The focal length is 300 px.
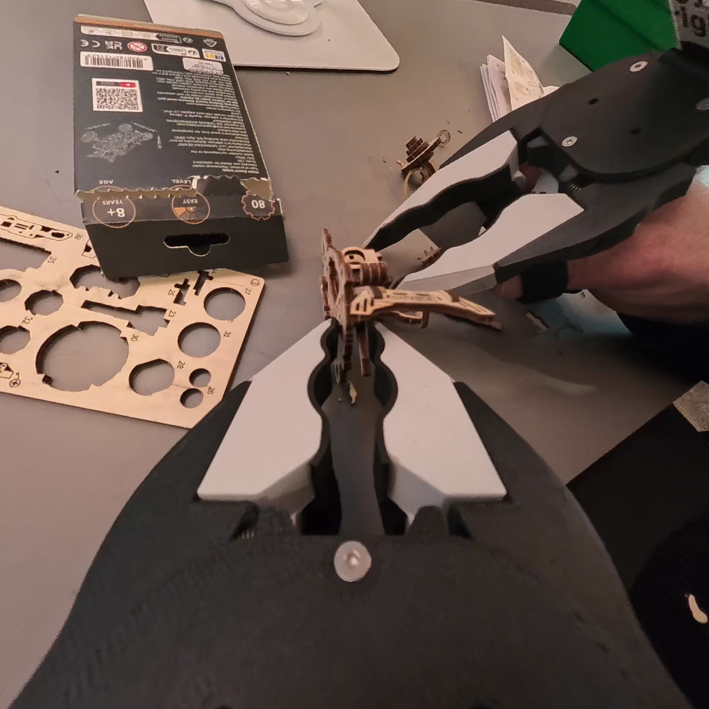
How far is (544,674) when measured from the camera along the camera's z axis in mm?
38

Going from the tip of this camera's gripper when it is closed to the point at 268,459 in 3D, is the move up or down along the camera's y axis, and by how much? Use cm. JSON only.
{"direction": "down", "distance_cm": 4.0}

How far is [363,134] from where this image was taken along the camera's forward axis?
10.12 inches

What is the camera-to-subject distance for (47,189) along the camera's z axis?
16.9 cm

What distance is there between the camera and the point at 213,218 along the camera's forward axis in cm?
15.6

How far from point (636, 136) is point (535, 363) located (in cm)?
12.5

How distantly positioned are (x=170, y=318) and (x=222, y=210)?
0.063 m

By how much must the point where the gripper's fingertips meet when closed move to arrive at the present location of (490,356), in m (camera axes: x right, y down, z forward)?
(0.089, 0.017, 0.045)

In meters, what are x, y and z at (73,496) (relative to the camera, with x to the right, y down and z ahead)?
(-0.113, 0.057, 0.120)

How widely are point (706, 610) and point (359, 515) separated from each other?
16.5 centimetres

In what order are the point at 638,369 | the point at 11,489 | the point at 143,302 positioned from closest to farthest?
1. the point at 11,489
2. the point at 143,302
3. the point at 638,369

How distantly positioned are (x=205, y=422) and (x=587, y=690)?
85mm

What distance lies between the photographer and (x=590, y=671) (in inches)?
1.52

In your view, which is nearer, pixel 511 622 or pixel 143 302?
pixel 511 622

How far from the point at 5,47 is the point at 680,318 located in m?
0.477

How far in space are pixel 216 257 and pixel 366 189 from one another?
0.437ft

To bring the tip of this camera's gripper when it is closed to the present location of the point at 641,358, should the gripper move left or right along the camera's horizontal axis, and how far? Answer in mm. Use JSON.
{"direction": "right", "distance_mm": 221}

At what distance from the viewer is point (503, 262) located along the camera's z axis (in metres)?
0.135

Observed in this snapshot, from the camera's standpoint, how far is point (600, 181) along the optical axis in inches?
4.98

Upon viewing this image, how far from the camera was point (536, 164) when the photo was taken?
0.157 meters

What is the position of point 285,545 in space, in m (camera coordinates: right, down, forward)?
(-0.012, 0.033, 0.051)

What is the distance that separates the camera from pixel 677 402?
1.120 metres

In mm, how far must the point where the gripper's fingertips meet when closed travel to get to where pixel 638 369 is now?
227

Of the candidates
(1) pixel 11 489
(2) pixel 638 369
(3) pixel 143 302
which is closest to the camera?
(1) pixel 11 489

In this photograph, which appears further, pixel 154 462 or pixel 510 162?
pixel 510 162

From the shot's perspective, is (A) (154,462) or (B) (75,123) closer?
(A) (154,462)

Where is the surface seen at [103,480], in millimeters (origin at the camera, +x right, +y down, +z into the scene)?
(-105, 53, 124)
